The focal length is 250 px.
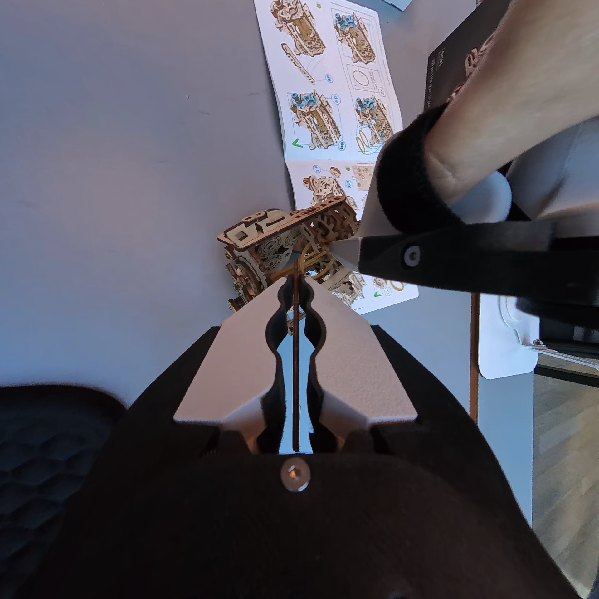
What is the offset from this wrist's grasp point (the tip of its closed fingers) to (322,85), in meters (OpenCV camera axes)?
(0.022, -0.182, 0.076)

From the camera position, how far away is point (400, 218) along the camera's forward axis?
8.9cm

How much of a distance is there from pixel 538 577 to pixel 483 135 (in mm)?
89

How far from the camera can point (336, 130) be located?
235 mm

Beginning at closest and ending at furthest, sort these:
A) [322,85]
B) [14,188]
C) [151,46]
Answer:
[14,188] → [151,46] → [322,85]

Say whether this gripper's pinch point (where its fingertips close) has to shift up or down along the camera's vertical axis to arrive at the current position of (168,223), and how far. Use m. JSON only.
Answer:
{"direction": "up", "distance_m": 0.041}

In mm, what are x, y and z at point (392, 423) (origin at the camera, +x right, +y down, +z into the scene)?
(23, 31, 64)

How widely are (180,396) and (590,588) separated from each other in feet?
15.795

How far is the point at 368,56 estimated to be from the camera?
257 mm

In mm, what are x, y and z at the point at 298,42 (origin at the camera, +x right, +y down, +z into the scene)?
(-1, -227, 222)

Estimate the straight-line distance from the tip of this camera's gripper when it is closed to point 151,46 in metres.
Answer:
0.193

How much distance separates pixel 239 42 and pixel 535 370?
2.067 meters

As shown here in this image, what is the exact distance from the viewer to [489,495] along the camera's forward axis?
5.0 cm

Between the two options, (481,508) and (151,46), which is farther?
(151,46)

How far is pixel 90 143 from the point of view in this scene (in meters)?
0.160

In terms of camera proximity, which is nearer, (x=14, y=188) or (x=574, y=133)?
(x=574, y=133)

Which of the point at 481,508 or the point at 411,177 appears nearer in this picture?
the point at 481,508

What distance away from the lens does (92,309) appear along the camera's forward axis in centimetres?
16.2

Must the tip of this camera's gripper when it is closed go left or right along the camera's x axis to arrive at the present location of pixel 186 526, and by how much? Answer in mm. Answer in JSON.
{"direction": "left", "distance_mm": 18}

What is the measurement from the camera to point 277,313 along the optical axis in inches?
4.04

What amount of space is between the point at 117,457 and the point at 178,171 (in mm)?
186

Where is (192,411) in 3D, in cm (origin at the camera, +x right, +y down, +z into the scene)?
(-2.8, 2.9, 6.6)

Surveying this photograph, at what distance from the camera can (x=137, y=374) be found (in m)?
0.173

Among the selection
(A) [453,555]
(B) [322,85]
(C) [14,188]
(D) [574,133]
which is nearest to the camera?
(A) [453,555]

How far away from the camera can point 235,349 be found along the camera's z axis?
85mm

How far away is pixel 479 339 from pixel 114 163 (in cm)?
43.3

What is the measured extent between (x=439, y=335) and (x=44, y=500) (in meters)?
0.364
